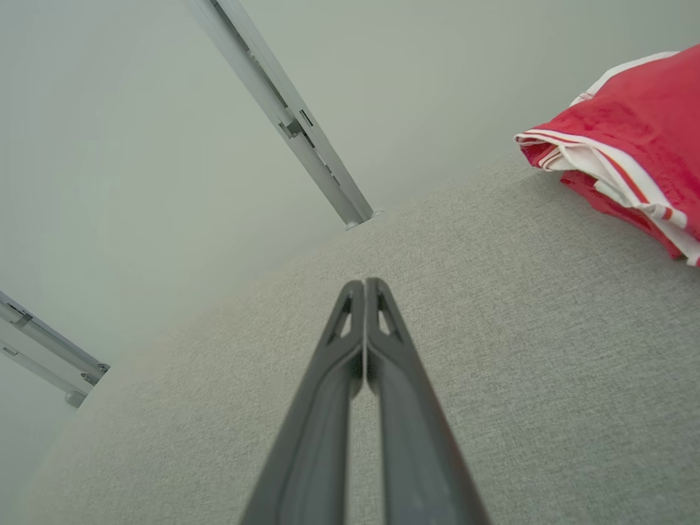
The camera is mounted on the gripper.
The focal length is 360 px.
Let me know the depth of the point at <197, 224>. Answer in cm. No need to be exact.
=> 87 cm
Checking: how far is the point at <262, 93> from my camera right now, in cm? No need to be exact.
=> 69 cm
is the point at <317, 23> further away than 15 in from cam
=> yes
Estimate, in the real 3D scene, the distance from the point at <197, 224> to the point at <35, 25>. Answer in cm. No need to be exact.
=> 47 cm
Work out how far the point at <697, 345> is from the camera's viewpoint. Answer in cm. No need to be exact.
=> 17 cm
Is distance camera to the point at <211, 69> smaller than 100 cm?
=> yes
